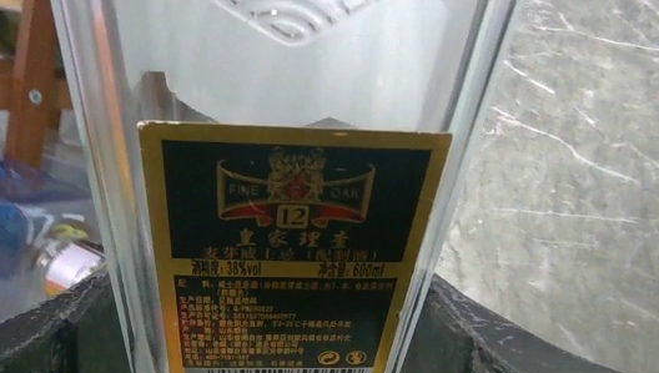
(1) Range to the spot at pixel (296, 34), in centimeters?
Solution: 7.5 cm
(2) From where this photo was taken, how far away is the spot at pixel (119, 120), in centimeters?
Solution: 7.7 cm
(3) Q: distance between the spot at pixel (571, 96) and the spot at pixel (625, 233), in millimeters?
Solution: 132 mm
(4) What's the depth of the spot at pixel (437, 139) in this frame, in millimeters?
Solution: 84 mm
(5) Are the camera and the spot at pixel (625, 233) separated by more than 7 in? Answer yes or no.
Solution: Yes
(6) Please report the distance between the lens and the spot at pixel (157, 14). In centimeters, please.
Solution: 7.0 cm
